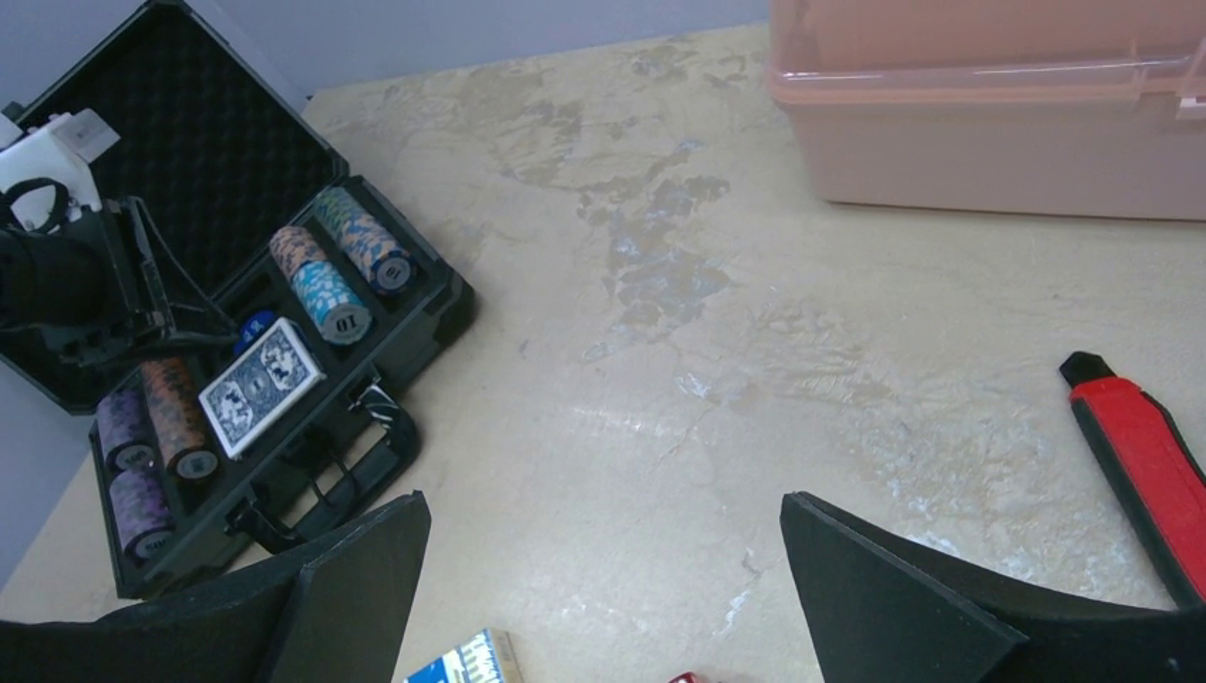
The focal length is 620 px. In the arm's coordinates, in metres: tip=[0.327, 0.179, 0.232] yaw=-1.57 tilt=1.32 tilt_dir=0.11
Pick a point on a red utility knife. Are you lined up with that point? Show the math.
Red utility knife: pixel (1149, 466)
Spot straight below the gripper: (771, 625)
Offset right in the image ≈ 0.179 m
Offset up in the image ≈ 0.051 m
Image right, in the arm's axes = (cos(yaw), sin(yaw)) = (cos(-1.57), sin(-1.57)) = (0.001, -1.000)
Image up, in the arm's axes = (-sin(yaw), cos(yaw)) = (1.000, 0.001)
Move = offset right × image right + offset up × image up = 0.179 × (0.001, -1.000) + 0.051 × (1.000, 0.001) = (0.051, -0.179) m
Target = tip + move = (0.327, 0.179) + (0.051, -0.179) = (0.378, 0.000) m
Distance to move = √(0.051² + (-0.179)²) = 0.186 m
Lined up (within 0.02 m)? 0.186 ≥ 0.02, so no
